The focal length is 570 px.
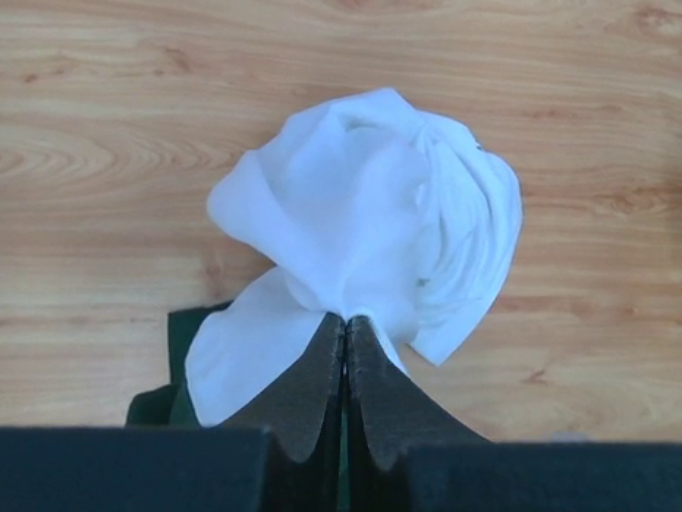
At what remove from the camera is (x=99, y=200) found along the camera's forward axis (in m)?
0.441

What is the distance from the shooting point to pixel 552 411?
0.488m

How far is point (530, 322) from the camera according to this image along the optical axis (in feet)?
1.623

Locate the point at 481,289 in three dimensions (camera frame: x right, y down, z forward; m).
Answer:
(0.113, 0.027, 0.457)

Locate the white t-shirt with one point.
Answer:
(370, 220)

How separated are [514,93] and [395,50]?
116mm

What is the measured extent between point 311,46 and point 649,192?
341 millimetres

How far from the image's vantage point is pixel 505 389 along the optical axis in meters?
0.483

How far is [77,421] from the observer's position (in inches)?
16.52

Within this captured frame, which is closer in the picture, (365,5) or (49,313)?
(49,313)

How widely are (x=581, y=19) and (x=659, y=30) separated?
0.285 ft

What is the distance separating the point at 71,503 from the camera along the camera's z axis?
31mm

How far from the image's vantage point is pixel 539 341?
494 mm

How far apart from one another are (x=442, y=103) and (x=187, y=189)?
23.3 cm

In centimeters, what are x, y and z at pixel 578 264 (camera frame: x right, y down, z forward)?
(21.4, 0.8, 51.0)

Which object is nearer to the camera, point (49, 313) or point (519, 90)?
point (49, 313)

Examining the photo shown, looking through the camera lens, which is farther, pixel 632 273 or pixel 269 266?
pixel 632 273

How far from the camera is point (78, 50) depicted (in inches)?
17.77
